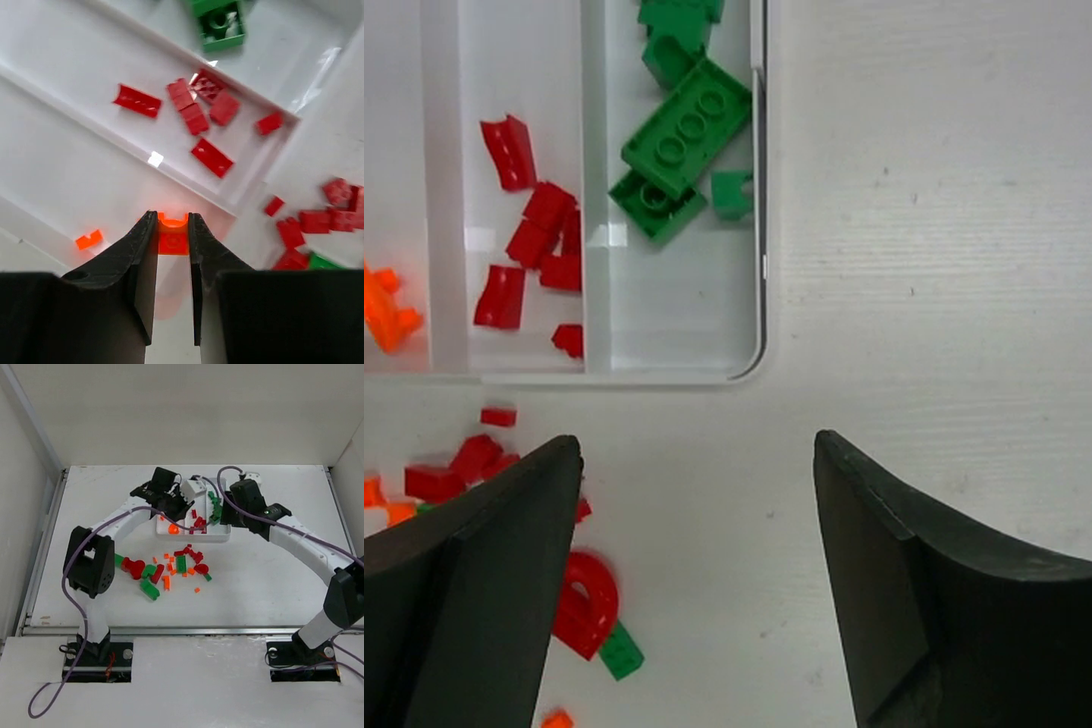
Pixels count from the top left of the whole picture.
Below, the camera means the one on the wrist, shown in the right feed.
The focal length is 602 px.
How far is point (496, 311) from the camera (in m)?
0.300
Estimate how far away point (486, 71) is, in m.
0.306
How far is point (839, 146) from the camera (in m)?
0.288
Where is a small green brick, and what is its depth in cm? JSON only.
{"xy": [622, 651], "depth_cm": 30.9}
